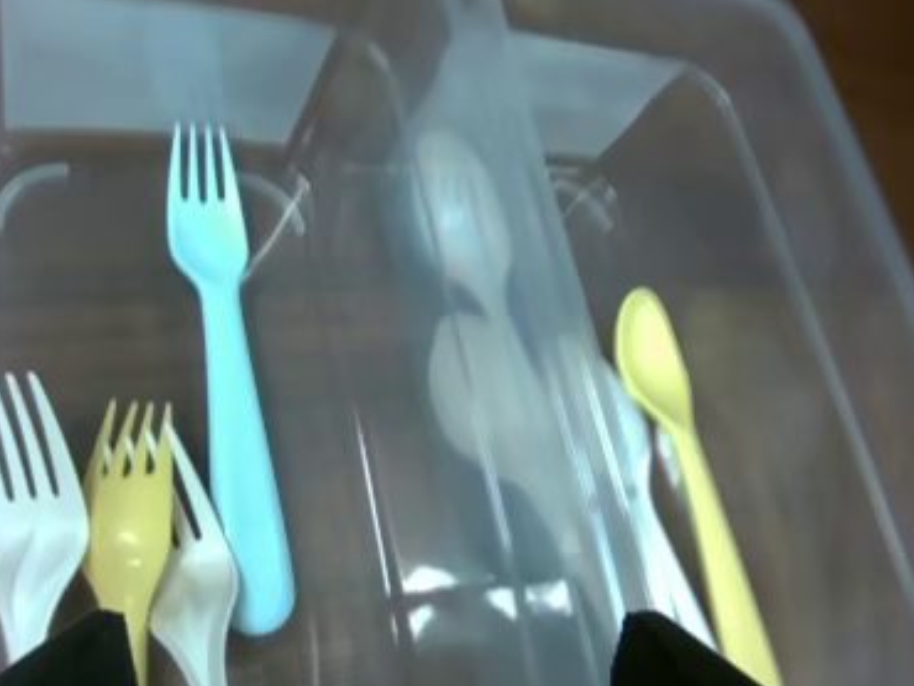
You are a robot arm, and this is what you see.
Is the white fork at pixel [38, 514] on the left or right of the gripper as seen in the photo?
left
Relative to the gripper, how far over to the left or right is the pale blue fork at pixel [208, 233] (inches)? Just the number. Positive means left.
+2.2
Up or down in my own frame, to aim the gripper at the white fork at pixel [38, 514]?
down
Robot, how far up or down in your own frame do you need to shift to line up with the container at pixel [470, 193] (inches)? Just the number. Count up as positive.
+0.5
